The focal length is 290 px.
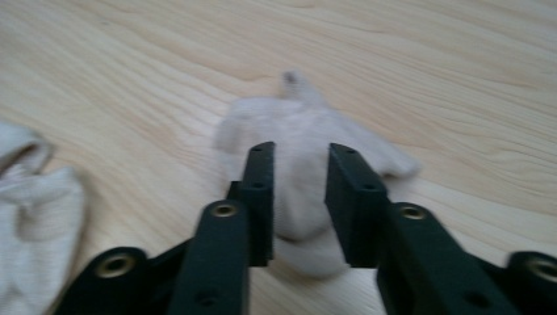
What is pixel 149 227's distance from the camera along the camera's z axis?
5.31 inches

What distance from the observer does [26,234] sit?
0.395ft

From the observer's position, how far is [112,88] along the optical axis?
0.183m

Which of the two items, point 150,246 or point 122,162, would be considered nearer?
point 150,246

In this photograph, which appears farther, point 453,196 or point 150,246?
point 453,196

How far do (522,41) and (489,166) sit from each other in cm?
14.3

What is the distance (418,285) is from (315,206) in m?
0.067

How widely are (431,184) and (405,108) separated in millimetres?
55

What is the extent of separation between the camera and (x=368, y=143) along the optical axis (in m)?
0.159

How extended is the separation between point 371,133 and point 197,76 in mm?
118

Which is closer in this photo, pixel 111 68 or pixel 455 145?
pixel 455 145

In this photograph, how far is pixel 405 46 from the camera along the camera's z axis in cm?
22.0

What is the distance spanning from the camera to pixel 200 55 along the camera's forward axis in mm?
203

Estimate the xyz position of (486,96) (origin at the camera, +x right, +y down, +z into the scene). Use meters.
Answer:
(0.143, -0.042, 0.194)

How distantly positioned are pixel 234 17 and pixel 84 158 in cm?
15.4

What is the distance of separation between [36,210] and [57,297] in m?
0.039

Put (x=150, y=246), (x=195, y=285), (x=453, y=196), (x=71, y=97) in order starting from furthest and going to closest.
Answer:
(x=71, y=97) → (x=453, y=196) → (x=150, y=246) → (x=195, y=285)

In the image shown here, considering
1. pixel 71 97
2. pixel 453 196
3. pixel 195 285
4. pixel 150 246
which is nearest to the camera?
pixel 195 285

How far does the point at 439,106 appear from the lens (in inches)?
7.32

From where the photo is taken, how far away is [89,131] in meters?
0.163

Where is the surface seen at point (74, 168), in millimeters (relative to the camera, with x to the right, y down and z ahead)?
(-108, 6, 150)

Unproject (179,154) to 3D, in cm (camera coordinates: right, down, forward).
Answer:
(-5.4, -0.2, 15.7)

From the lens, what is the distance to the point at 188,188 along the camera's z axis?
147 mm
